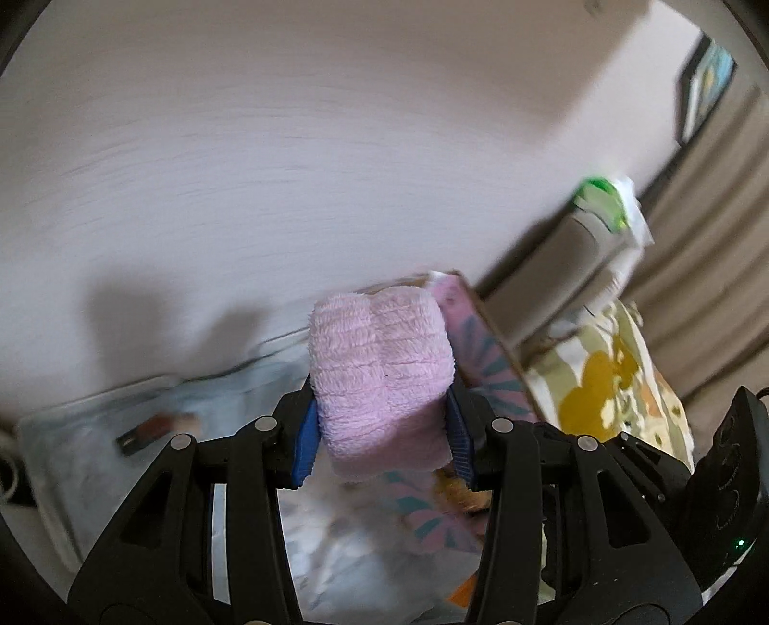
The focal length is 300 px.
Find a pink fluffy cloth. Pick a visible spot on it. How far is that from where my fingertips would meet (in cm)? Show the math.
Where the fingertips would meet: pixel (384, 383), depth ≈ 13.1 cm
Pink fluffy cloth: pixel (380, 350), depth ≈ 10.2 cm
Forward = object depth − fingertip depth = 10.2 − 13.1 = -2.9 cm
Right of the fingertips ≈ -0.1 cm
Down from the fingertips ≈ -1.9 cm
Distance = √(forward² + right² + down²) = √((-2.9)² + (-0.1)² + (-1.9)²) = 3.5 cm
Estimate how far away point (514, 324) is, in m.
0.575
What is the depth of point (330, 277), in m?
0.281
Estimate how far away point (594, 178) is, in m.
0.434
